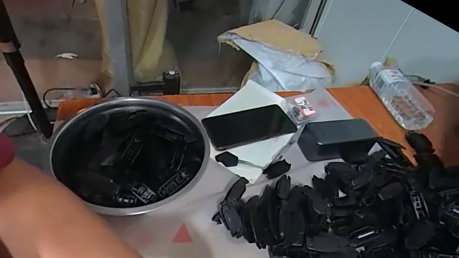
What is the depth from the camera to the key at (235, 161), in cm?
46.0
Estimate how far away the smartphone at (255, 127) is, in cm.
52.6
